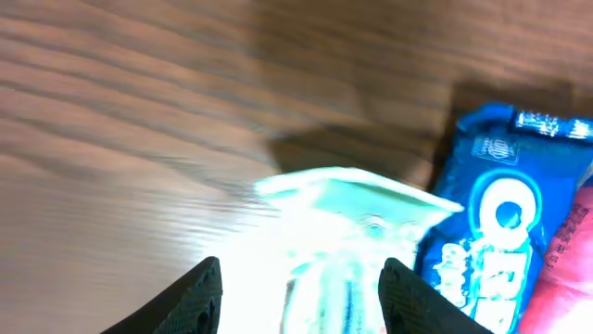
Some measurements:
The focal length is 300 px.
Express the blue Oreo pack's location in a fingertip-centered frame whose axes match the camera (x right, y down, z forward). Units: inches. (3.5, -1.4, 1.0)
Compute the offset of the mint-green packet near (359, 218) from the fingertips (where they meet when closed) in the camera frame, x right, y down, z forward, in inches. (1.1, -0.4, 1.7)
